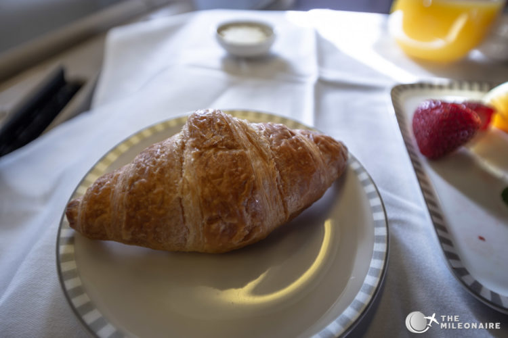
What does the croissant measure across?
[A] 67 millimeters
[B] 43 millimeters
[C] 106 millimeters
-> A
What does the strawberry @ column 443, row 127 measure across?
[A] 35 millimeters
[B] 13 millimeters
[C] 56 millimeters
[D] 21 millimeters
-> A
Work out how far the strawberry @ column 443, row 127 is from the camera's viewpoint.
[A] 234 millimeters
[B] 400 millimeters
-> A
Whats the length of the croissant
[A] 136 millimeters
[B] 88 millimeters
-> A
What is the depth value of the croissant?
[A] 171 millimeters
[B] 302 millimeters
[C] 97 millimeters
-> A
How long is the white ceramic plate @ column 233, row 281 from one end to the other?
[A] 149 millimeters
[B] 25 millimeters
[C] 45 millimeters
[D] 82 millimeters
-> A
